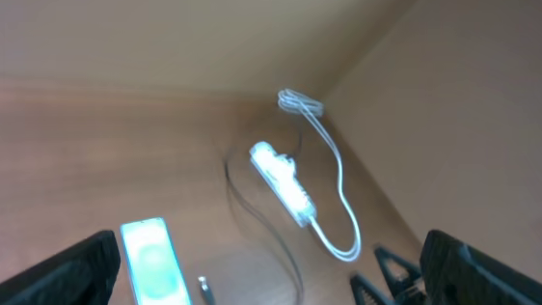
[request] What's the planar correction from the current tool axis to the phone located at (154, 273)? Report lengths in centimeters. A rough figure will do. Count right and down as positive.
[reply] (-17, 31)
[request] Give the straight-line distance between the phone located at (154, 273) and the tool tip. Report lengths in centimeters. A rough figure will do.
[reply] 43
